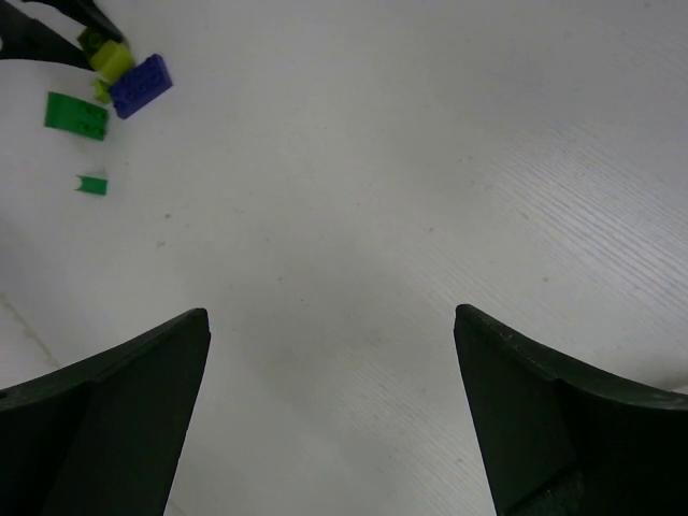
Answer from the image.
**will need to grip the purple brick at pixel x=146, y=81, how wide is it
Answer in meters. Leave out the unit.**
0.035

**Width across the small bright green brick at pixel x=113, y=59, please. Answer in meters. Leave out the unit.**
0.033

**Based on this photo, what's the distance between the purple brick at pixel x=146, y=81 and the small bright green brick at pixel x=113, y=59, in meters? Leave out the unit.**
0.036

